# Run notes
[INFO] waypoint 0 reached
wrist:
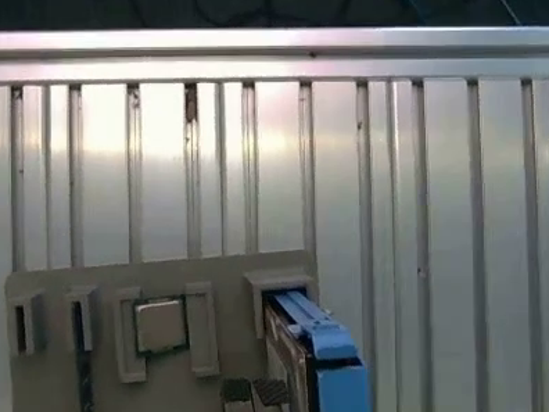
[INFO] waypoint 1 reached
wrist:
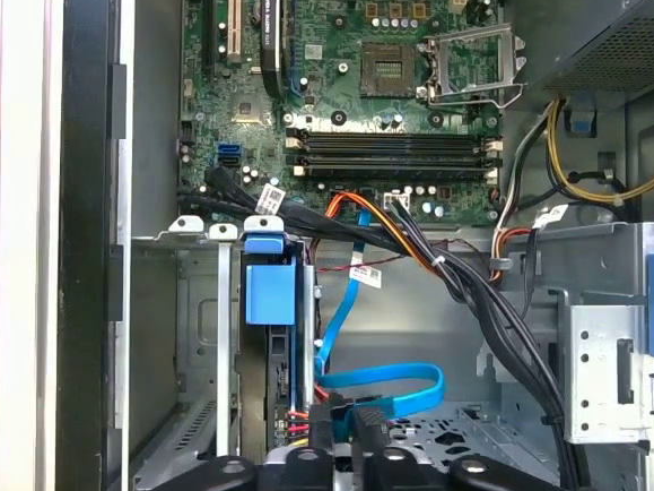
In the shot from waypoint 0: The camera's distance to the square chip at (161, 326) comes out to 353 mm.
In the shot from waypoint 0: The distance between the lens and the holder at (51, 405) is 352 mm.
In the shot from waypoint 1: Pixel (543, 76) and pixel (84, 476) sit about 343 mm from each other.
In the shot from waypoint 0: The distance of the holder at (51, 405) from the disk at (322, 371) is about 220 mm.
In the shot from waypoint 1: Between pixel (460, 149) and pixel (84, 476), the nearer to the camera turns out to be pixel (84, 476).
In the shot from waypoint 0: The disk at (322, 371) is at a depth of 224 mm.
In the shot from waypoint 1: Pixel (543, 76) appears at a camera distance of 303 mm.
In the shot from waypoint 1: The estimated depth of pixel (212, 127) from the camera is 338 mm.
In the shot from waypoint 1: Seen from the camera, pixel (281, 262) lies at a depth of 205 mm.
